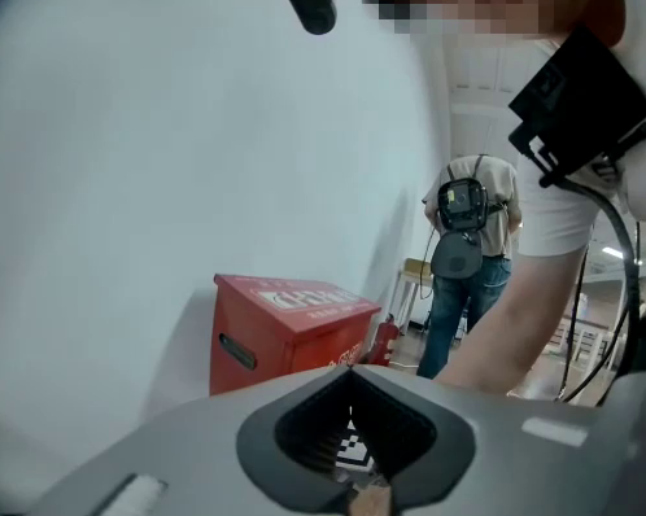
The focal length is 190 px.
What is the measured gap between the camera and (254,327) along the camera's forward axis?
0.243 metres

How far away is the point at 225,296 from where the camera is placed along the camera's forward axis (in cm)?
28.4

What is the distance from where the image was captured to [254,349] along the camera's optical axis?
0.243 meters

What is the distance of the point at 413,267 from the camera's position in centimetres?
141.8

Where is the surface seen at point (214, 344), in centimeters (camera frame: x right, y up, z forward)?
(-18.9, -14.2, 30.2)

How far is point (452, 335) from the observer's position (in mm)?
812

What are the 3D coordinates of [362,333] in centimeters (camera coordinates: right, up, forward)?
(8.3, -16.6, 40.0)

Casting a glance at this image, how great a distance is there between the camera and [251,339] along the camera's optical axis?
0.248m

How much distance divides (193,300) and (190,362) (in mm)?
121

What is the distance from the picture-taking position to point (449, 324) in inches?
31.95

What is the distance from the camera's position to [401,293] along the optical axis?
4.597 ft
